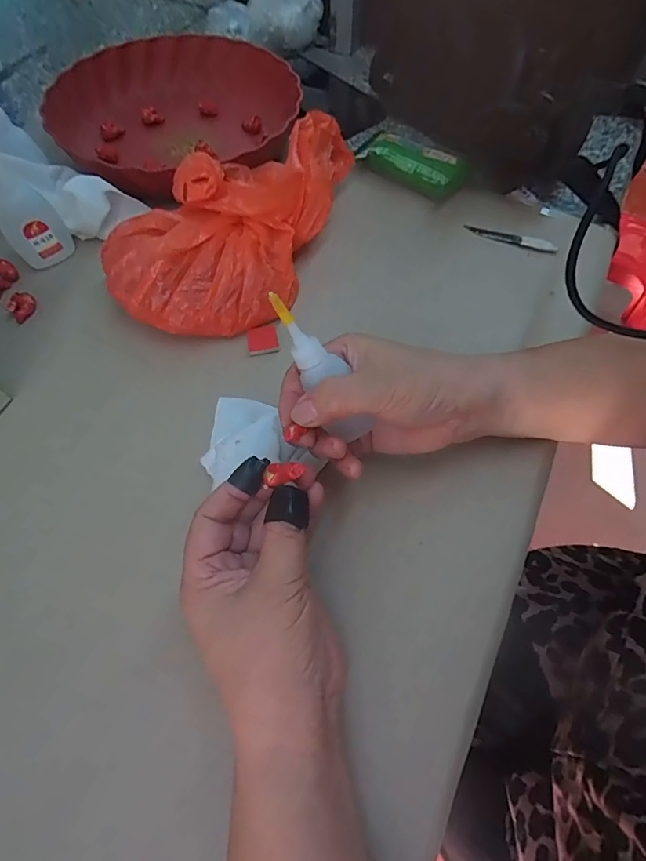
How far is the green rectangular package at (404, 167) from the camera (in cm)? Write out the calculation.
Edges: (369, 140), (462, 186)
Physical size ≈ 10.1 cm
Size in the image = sqrt((462 - 369)^2 + (186 - 140)^2) = 104 px
Focal length ≈ 450 px
Depth = focal length * physical size / size in the image = 450 * 10.1 / 104 = 43.7 cm
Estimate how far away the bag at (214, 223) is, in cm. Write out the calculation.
Edges: (137, 321), (337, 122)
Physical size ≈ 23.4 cm
Size in the image = sqrt((337 - 137)^2 + (321 - 122)^2) = 282 px
Depth = focal length * physical size / size in the image = 450 * 23.4 / 282 = 37.3 cm
